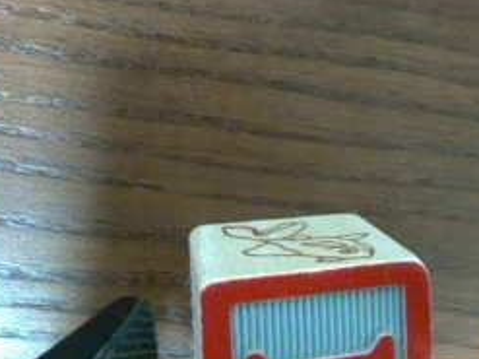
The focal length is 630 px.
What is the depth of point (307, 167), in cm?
10.9
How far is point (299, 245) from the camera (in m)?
0.088
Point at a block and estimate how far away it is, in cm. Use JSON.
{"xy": [311, 290], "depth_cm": 7.6}
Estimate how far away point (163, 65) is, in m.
0.103
